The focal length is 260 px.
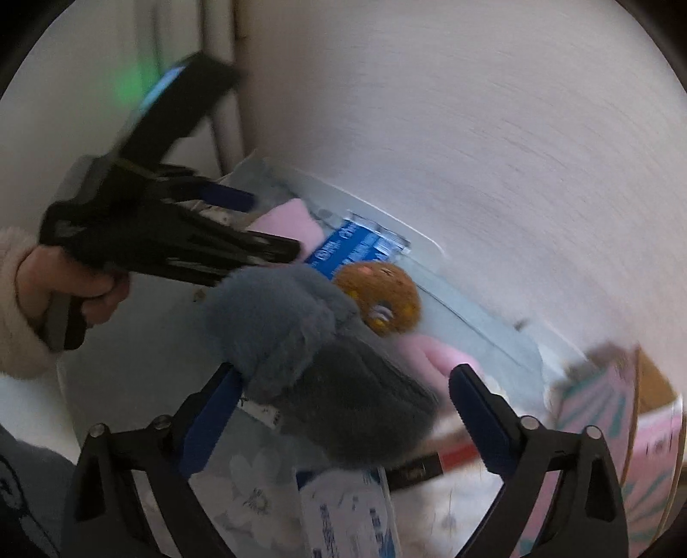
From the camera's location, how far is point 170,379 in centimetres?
18.5

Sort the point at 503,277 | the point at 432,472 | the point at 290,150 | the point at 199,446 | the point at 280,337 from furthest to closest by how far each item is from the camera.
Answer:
the point at 290,150 → the point at 503,277 → the point at 432,472 → the point at 280,337 → the point at 199,446

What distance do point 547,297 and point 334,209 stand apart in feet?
0.76

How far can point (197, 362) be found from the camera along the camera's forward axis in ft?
0.65

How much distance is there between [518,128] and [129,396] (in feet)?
1.21

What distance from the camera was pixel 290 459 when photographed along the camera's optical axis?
0.16 m

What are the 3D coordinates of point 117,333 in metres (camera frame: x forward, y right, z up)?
(0.202, -0.235, -0.045)

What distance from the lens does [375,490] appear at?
0.406 ft

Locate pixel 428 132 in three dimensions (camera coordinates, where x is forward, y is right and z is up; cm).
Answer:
(16.1, 6.5, 11.7)

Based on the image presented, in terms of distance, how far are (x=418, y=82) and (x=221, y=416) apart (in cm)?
22.4

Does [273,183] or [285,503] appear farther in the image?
[273,183]

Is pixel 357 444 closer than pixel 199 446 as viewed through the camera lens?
No

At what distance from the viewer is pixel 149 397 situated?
17.2 centimetres

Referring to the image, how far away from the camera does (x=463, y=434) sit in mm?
160

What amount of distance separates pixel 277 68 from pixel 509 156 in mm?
229

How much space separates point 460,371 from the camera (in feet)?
0.33

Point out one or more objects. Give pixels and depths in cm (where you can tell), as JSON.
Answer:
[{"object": "red-and-black stick", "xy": [429, 463], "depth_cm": 14.4}, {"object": "printed paper packet", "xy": [352, 515], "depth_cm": 11.4}, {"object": "pink sock", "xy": [287, 223]}, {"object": "fuzzy grey sock", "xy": [326, 377], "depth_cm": 11.2}]

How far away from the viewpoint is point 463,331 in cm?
22.6
